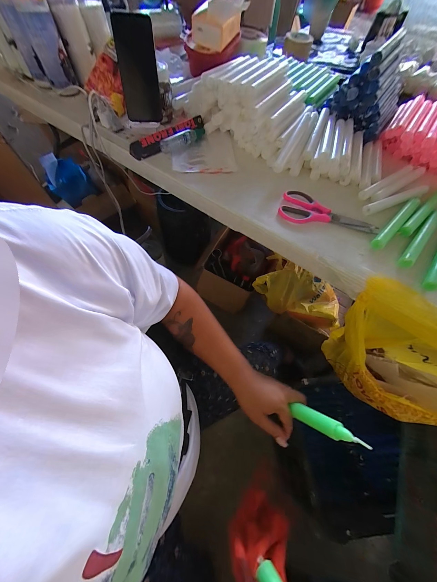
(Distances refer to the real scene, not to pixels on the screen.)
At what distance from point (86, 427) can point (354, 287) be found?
1.424ft

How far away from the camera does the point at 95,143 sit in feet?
1.840

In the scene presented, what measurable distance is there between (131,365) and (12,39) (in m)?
1.014

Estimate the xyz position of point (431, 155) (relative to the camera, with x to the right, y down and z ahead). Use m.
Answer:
(0.555, -0.352, 0.561)

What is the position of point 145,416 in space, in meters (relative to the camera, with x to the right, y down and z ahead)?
(-0.063, 0.108, 0.186)

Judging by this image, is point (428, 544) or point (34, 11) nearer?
point (428, 544)

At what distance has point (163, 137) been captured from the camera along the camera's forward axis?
0.514 metres

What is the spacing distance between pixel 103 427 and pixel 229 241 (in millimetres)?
1009

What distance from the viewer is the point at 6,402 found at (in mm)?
123

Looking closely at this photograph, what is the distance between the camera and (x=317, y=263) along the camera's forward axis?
0.412 meters

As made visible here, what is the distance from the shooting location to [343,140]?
0.530 metres

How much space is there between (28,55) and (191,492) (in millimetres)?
1508

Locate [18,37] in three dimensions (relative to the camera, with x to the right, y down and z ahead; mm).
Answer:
(-537, -680, 578)

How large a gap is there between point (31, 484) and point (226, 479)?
0.902 meters

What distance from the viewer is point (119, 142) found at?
52.5cm

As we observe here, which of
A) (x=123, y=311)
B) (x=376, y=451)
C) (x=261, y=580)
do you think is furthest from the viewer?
(x=376, y=451)

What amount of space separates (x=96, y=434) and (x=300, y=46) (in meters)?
1.737

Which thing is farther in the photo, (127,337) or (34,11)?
(34,11)

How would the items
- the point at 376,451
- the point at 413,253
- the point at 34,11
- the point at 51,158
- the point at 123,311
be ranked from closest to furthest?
the point at 123,311 → the point at 413,253 → the point at 34,11 → the point at 376,451 → the point at 51,158

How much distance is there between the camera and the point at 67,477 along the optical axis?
13.1 cm

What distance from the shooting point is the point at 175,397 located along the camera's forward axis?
24.3cm

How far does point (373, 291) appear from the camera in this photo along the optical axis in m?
0.387

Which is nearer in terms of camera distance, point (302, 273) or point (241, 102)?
point (241, 102)
